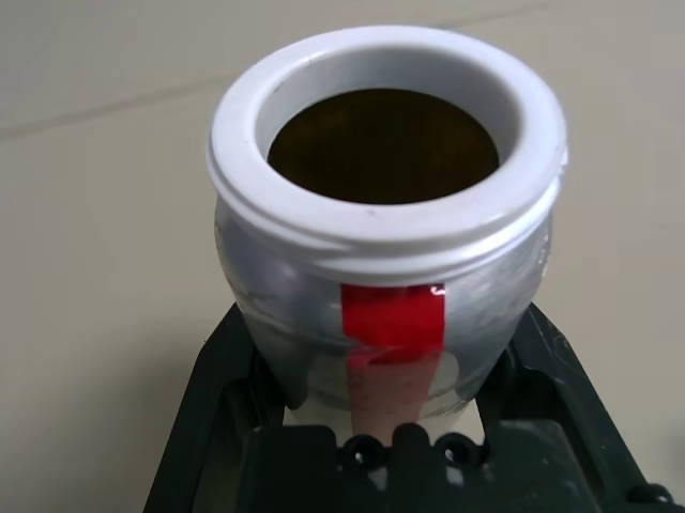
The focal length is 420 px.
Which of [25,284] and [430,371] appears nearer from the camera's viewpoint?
[430,371]

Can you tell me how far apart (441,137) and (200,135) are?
0.241 metres

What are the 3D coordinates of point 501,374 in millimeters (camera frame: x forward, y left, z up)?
(85, -32, -23)

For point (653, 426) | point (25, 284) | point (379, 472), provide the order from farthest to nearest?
point (25, 284), point (653, 426), point (379, 472)

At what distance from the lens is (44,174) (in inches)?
10.60

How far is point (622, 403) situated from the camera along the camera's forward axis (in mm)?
159

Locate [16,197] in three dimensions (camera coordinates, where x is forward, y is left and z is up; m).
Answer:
(0.257, 0.201, 0.038)

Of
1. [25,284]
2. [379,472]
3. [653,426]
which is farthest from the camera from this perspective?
[25,284]

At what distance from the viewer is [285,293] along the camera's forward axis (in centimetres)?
6.0

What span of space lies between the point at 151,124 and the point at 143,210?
0.090 meters

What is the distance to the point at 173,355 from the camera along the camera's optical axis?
18.0cm

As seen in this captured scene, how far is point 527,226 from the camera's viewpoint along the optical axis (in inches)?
2.17

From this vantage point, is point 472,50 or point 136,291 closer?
point 472,50

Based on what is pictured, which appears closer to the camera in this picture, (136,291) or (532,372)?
(532,372)

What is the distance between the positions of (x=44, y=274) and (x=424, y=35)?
0.744 ft

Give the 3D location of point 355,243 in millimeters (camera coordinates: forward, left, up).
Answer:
(51, -1, 2)

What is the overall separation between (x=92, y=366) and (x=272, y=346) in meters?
0.148

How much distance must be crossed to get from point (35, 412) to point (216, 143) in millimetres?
173

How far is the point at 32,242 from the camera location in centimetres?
23.1

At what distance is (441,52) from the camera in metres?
0.071

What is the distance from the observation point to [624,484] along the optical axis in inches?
2.41

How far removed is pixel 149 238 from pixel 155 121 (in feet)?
0.382

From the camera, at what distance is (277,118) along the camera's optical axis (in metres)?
0.072
